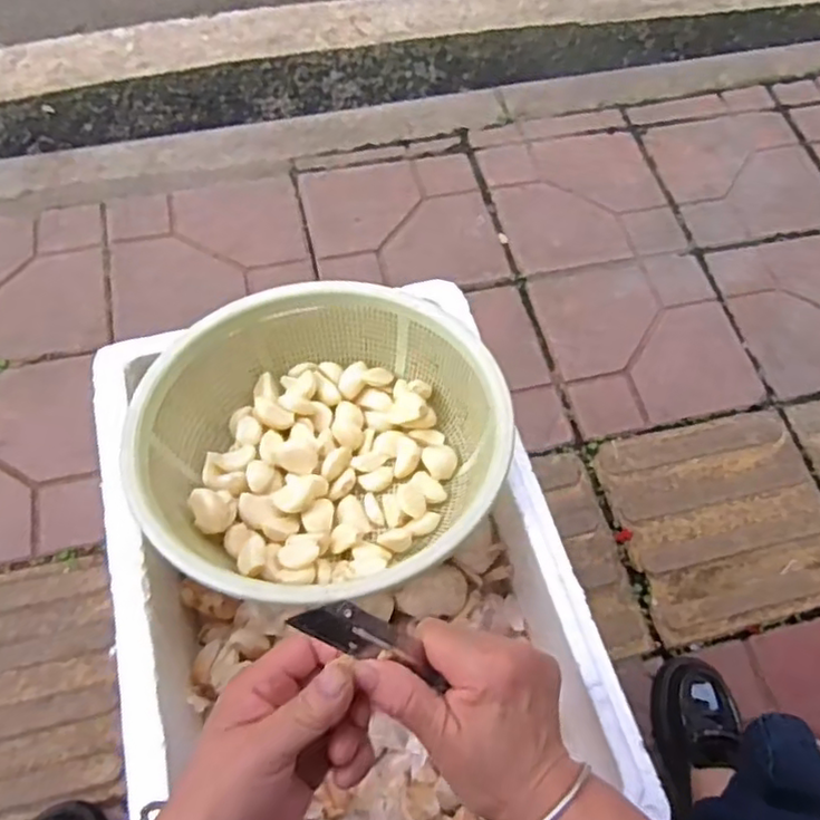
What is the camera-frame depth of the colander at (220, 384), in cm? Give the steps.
Edge pixels: (121, 443), (516, 443)
True span across the view ≈ 28.9 cm
Apparent span = 516 - 121 = 395 px
Focal length ≈ 730 px
Distance = focal length × true span / apparent span = 730 × 28.9 / 395 = 53.4 cm
